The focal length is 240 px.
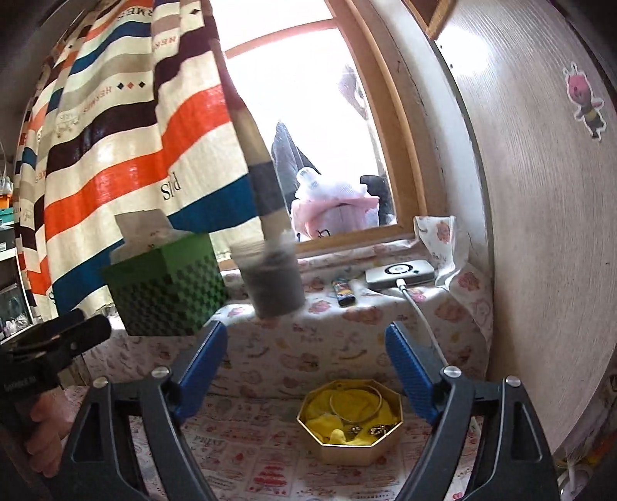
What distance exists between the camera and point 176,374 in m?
0.067

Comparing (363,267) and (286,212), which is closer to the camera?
(286,212)

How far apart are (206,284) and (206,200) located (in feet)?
0.446

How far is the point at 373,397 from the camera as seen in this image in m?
0.268

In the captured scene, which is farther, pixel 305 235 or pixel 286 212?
pixel 305 235

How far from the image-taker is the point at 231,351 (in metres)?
0.322

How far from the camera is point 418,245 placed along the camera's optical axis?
1.188ft

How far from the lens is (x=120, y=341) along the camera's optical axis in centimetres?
37.3

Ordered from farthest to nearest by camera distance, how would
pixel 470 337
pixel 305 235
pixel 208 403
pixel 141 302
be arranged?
pixel 305 235 > pixel 208 403 > pixel 141 302 > pixel 470 337

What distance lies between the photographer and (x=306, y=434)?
213 mm

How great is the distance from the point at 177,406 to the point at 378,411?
0.270 metres

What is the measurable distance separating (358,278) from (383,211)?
178mm

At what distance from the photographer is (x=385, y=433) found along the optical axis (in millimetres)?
202

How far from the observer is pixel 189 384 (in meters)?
0.067

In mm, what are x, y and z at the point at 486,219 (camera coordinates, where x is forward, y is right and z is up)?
(235, 228, 52)

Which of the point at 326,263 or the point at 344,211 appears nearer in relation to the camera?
the point at 326,263

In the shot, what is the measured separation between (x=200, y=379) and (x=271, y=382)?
0.290 metres

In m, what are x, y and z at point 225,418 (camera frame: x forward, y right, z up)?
(0.296, -0.129, -0.251)

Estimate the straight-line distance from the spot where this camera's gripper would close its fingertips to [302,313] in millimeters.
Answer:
180

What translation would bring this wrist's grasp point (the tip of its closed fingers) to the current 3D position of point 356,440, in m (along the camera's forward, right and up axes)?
(0.062, 0.050, -0.153)

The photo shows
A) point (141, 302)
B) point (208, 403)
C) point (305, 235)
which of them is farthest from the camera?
point (305, 235)

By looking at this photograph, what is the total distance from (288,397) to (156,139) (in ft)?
1.845

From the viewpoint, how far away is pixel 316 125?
463 millimetres

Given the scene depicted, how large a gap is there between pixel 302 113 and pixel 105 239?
0.493 m

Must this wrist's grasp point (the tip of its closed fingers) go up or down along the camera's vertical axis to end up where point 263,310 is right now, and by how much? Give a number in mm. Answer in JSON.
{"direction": "down", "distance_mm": 33}

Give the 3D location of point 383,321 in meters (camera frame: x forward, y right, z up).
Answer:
(0.273, 0.094, -0.075)

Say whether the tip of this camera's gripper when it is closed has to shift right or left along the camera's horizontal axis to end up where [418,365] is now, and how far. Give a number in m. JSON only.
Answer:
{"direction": "right", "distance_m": 0.040}
